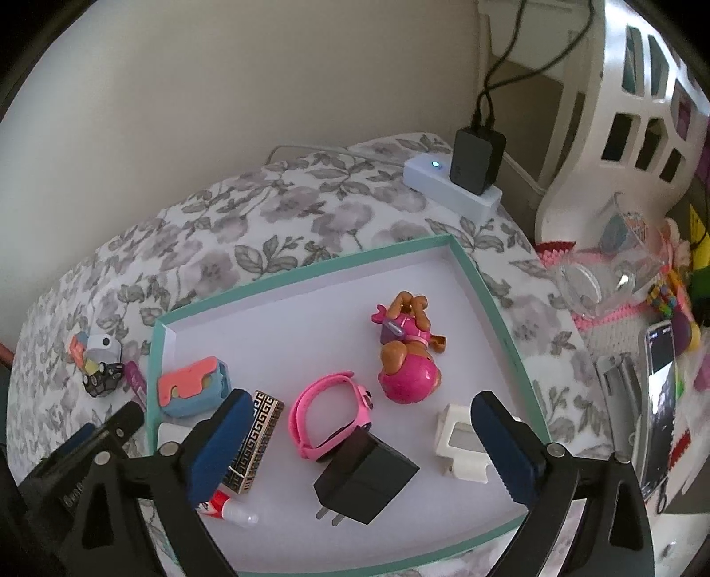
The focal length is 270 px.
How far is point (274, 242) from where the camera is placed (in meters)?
0.276

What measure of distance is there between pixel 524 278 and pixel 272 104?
41.7 cm

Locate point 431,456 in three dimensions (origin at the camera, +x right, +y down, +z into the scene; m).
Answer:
(0.049, 0.099, 0.165)

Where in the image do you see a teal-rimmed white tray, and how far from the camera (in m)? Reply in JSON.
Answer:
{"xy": [473, 340], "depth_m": 0.203}

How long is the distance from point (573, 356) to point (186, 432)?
32.5cm

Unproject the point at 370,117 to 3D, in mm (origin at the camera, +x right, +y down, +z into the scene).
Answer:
(18, -320, 365)

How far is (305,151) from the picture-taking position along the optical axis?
383 mm

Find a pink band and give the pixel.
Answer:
[329, 413]

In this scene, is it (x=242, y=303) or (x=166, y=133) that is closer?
(x=242, y=303)

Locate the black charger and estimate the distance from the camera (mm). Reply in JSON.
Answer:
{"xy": [368, 480], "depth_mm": 134}

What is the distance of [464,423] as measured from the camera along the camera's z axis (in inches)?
5.81

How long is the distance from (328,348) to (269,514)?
140mm

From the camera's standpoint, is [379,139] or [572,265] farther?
[379,139]

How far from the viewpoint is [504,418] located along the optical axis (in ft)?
0.264

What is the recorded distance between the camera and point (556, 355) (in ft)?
0.616

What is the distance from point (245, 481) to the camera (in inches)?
6.13

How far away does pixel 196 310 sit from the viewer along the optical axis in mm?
221

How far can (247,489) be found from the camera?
0.520 ft

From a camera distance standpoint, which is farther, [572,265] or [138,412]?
[572,265]

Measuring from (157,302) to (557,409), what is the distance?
1.378 ft
